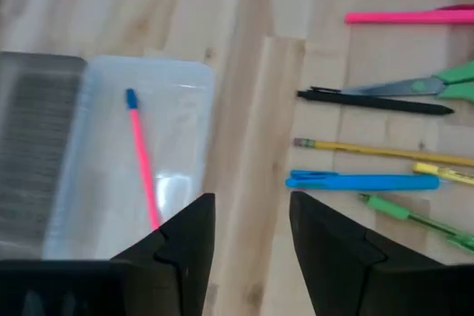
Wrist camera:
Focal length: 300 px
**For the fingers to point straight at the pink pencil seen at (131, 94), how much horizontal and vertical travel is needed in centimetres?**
11.4 cm left and 0.9 cm up, roughly.

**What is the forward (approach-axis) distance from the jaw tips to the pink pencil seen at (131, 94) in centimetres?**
The pink pencil seen at (131, 94): 22.1 cm.

